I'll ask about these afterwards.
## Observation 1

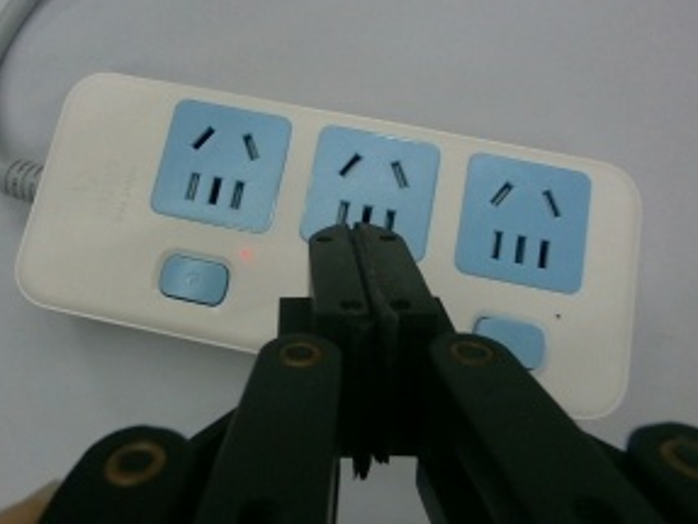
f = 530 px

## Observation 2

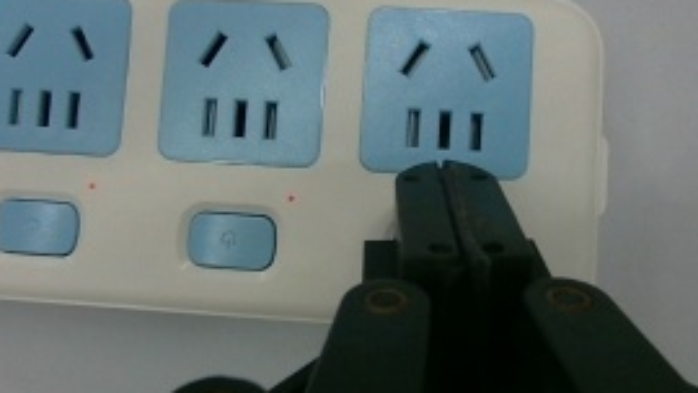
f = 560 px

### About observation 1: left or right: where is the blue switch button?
left

